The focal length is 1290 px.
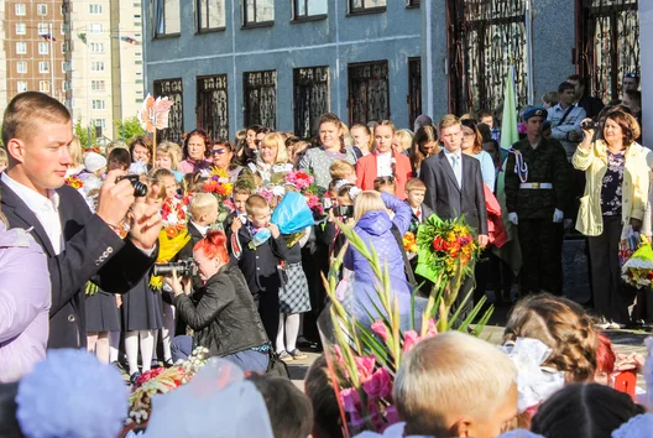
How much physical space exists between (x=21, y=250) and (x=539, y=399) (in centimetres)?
166

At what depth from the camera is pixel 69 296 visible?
438 centimetres

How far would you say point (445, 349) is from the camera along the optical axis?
10.1ft

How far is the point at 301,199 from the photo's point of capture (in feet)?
37.2

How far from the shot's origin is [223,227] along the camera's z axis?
11.5 meters

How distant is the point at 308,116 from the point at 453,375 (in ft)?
90.8

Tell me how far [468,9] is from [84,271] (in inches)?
591

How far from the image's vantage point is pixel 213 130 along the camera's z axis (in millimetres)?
33266

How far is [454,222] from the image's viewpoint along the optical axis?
1082cm

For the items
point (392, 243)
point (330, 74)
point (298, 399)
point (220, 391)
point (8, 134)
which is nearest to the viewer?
point (220, 391)

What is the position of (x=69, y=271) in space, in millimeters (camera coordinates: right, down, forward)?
(-856, 175, 4307)

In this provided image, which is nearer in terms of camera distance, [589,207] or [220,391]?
[220,391]

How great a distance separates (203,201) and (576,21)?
8.13m

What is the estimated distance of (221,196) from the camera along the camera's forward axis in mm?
12009

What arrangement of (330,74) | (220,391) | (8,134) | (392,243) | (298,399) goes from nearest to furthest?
(220,391), (298,399), (8,134), (392,243), (330,74)

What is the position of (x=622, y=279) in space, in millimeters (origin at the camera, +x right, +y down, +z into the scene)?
(2582, 523, 11257)

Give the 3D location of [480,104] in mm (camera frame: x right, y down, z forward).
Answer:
(2304, -1712, 19344)

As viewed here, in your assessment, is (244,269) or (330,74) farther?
(330,74)

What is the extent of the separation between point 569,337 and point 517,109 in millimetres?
13825

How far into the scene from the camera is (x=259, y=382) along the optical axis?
355 centimetres

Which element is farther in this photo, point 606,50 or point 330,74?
point 330,74

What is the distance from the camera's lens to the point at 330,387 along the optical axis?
3.74 m

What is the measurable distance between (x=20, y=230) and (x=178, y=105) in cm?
3019
